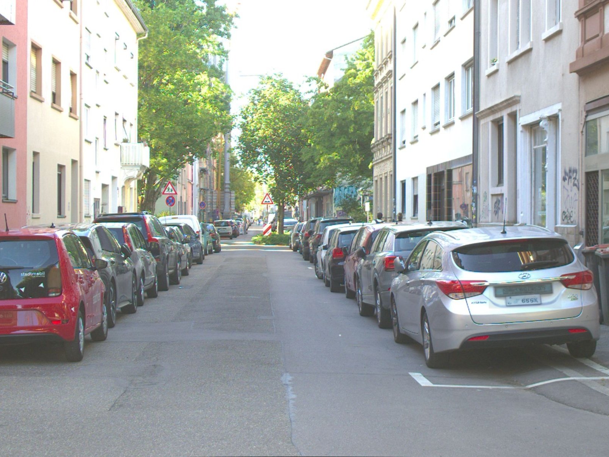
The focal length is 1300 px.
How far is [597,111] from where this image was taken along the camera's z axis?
871 inches

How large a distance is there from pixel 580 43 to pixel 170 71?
183 feet

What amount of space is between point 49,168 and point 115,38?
1594 cm

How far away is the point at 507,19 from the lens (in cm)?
3129

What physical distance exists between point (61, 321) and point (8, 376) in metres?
1.07

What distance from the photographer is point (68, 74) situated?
41.6 metres

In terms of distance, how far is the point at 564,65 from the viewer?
2454 cm

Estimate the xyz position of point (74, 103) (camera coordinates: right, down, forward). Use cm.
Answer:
(-740, -401, 4187)

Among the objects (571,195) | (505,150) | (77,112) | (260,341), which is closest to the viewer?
(260,341)

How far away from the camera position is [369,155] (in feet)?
222

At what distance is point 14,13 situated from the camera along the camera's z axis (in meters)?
29.9

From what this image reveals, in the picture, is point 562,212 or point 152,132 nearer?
point 562,212

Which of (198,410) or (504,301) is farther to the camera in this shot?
(504,301)

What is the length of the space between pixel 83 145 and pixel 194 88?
109 ft

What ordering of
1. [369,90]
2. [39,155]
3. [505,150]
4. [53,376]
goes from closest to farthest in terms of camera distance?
[53,376] < [505,150] < [39,155] < [369,90]

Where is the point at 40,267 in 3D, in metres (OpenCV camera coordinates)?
(-2.87, 0.42, 14.16)

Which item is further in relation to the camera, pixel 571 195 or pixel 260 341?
pixel 571 195

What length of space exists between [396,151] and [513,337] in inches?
1758

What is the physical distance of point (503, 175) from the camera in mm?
31048

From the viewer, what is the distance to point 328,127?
77.3 m

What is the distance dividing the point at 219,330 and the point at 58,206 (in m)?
21.7

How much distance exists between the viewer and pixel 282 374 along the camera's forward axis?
1314 cm

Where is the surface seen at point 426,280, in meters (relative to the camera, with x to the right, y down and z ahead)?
(1.40, 0.59, 15.10)
